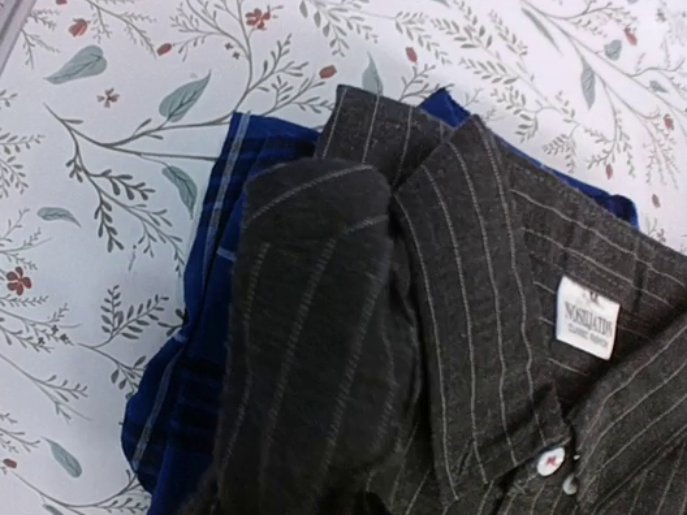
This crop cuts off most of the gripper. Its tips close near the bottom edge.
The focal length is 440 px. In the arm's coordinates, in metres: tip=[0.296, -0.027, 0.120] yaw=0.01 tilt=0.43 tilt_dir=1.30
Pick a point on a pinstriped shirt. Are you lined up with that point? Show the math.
Pinstriped shirt: at (338, 286)
Spot straight below the gripper: (291, 510)
Error right in the image ≈ 0.013 m
Error up in the image ≈ 0.051 m
Image right, in the arm's axes = (cos(yaw), sin(yaw)) = (cos(0.01), sin(0.01)) = (1.000, 0.010)
Image up, in the arm's axes = (-sin(yaw), cos(yaw)) = (-0.010, 1.000)
Move = error right × image right + error up × image up = 0.013 × (1.000, 0.010) + 0.051 × (-0.010, 1.000) = (0.012, 0.051) m
Goal = tip + move = (0.296, -0.027) + (0.012, 0.051) = (0.308, 0.024) m
Distance to move = √(0.012² + 0.051²) = 0.052 m
Lined up (within 0.02 m)? 0.052 ≥ 0.02, so no
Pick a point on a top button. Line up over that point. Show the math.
Top button: at (549, 462)
Spot straight below the gripper: (291, 510)
Error right in the image ≈ 0.090 m
Error up in the image ≈ -0.009 m, ignoring height (the point only appears above the landing spot because of the viewpoint)
Image right, in the arm's axes = (cos(yaw), sin(yaw)) = (cos(0.01), sin(0.01)) = (1.000, 0.010)
Image up, in the arm's axes = (-sin(yaw), cos(yaw)) = (-0.010, 1.000)
Move = error right × image right + error up × image up = 0.090 × (1.000, 0.010) + (-0.009) × (-0.010, 1.000) = (0.090, -0.008) m
Goal = tip + move = (0.296, -0.027) + (0.090, -0.008) = (0.386, -0.035) m
Distance to move = √(0.090² + (-0.008)²) = 0.090 m
Lined up before the move (within 0.02 m)? 0.090 ≥ 0.02, so no
